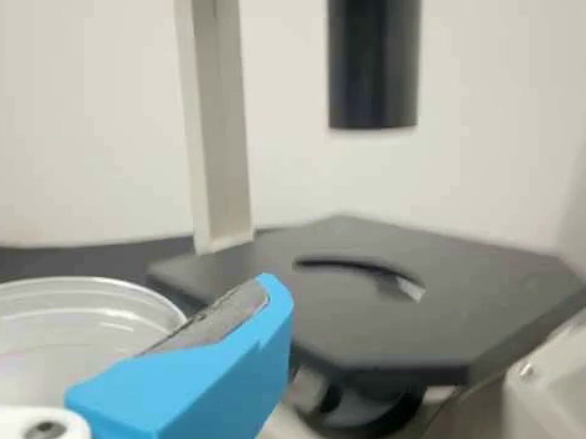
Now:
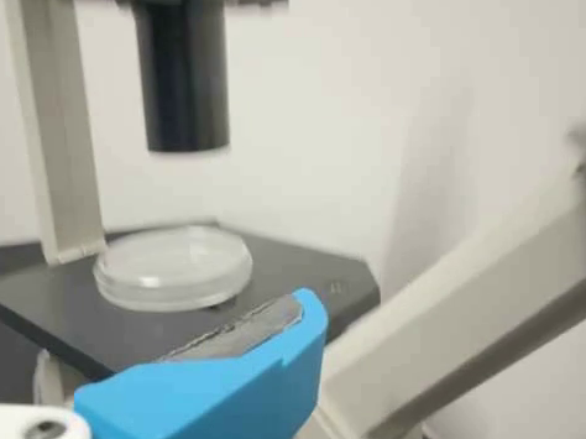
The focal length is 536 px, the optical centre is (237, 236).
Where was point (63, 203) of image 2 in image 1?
[217, 190]
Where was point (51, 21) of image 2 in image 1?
[216, 7]
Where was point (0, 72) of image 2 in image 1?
[132, 74]
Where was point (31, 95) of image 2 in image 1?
[195, 81]
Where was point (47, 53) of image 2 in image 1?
[211, 39]
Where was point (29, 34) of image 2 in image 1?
[196, 20]
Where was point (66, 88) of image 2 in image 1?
[225, 74]
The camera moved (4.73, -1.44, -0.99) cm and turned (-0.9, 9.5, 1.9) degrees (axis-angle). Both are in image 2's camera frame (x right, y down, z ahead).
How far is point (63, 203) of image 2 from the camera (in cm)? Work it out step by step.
In image 1: (217, 190)
Lens distortion: small
Corrected for the turn = (217, 190) rotated by (0.9, -9.5, -1.9) degrees = (125, 183)
Disparity in x = 125 - 63 = 62 px
Pixels from centre = 125 - 237 = -112 px
Depth = (focal length * move right - pixels from centre * move ahead) / disparity = (536 * 4.73 - (-112) * (-0.99)) / 62 = (2535.28 - 110.88) / 62 = 2424.4 / 62 = 39.1 cm
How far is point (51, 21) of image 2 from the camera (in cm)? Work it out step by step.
In image 1: (216, 7)
Lens distortion: small
Corrected for the turn = (216, 7) rotated by (0.9, -9.5, -1.9) degrees = (117, -6)
Disparity in x = 117 - 51 = 66 px
Pixels from centre = 117 - 237 = -120 px
Depth = (focal length * move right - pixels from centre * move ahead) / disparity = (536 * 4.73 - (-120) * (-0.99)) / 66 = (2535.28 - 118.8) / 66 = 2416.48 / 66 = 36.6 cm
